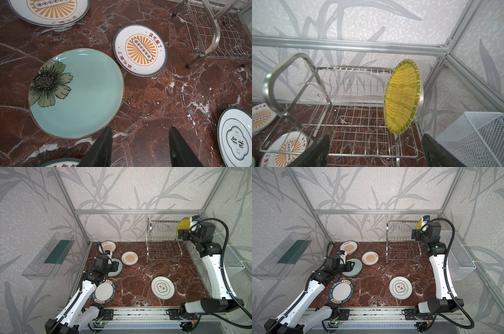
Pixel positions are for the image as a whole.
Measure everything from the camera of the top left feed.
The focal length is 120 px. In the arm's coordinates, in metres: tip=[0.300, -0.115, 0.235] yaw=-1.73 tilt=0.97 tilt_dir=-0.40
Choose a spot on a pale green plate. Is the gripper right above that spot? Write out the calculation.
Pale green plate: pixel (84, 92)
Spot straight below the gripper: (112, 130)
Gap right in the image ~ -0.077 m
Gap up in the image ~ 0.077 m
Image right, in the arm's axes = (cos(yaw), sin(yaw)) = (cos(-1.73), sin(-1.73)) = (-0.159, -0.987)
Image up, in the arm's axes = (-sin(yaw), cos(yaw)) = (0.987, -0.159)
Move = gap right * image right + gap up * image up = -0.077 * (-0.159, -0.987) + 0.077 * (0.987, -0.159) = (0.088, 0.064) m
New position = tip + move = (0.300, -0.115) + (0.088, 0.064) = (0.388, -0.051) m
Length of the move = sqrt(0.088**2 + 0.064**2) = 0.109 m
Lined up (within 0.02 m)? 0.109 >= 0.02, so no
